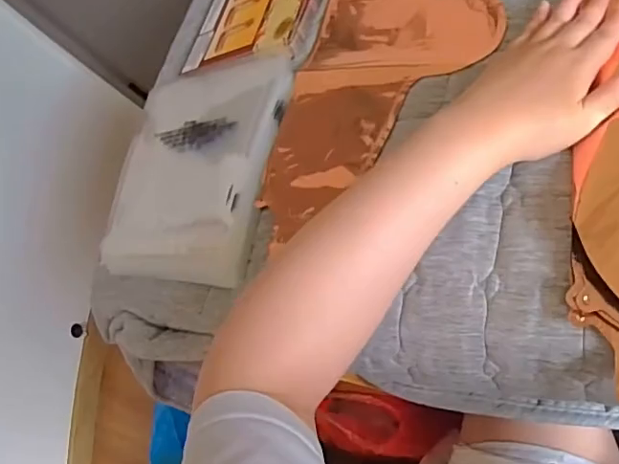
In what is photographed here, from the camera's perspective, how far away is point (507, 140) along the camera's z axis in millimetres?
360

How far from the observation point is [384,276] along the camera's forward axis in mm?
374

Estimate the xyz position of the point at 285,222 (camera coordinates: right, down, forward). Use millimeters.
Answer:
(-20, -8, 488)

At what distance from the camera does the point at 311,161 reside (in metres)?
0.50

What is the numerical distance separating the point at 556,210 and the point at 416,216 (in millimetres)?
95

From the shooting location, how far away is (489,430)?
55.4cm

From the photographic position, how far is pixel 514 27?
0.44 meters

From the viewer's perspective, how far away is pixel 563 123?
35.6 centimetres

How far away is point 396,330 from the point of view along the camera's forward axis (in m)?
0.41

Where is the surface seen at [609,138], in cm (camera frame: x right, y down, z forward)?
(19.3, -6.4, 34.5)

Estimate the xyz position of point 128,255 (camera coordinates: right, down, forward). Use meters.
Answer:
(-0.193, 0.022, 0.596)

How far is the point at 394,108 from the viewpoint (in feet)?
1.56

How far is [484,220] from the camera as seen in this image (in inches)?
15.45
